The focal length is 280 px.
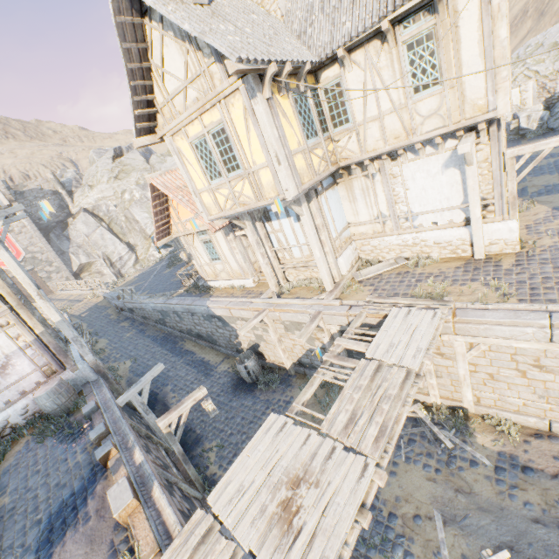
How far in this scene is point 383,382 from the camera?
5.93 metres

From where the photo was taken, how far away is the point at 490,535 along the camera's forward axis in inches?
232

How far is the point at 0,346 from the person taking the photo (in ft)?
31.7

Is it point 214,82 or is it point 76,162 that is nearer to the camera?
point 214,82

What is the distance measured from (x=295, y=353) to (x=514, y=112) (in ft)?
77.5

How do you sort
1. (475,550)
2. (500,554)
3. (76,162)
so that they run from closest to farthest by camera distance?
(500,554) → (475,550) → (76,162)

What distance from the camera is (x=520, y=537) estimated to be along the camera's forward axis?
5707 millimetres

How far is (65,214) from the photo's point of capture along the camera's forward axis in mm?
41625

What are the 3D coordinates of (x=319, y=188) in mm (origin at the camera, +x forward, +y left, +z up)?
(9750, -1386, 3184)

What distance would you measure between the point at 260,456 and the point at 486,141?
31.8 feet

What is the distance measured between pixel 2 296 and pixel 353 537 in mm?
12825

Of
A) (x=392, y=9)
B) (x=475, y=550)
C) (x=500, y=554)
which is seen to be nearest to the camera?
(x=500, y=554)

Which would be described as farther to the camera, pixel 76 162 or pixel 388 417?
pixel 76 162

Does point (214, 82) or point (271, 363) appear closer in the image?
point (214, 82)

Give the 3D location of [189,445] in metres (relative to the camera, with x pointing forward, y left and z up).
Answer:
(10.92, 3.53, -6.50)

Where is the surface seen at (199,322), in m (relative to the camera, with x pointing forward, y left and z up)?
(15.19, 4.34, -2.35)

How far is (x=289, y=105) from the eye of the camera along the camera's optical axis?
762 centimetres

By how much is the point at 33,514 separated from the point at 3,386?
5294 millimetres

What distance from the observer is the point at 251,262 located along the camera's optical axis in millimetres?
13742

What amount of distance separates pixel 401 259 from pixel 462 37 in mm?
6171

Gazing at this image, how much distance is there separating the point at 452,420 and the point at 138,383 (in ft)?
32.7

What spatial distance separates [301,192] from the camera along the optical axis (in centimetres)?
812

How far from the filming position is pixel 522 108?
65.2 ft
